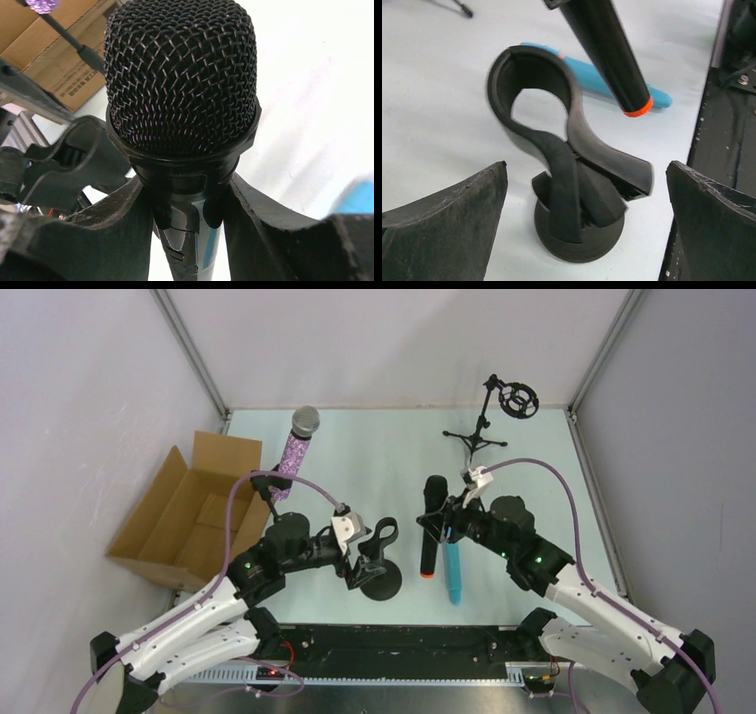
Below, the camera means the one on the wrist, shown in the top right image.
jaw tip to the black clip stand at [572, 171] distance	2.7 centimeters
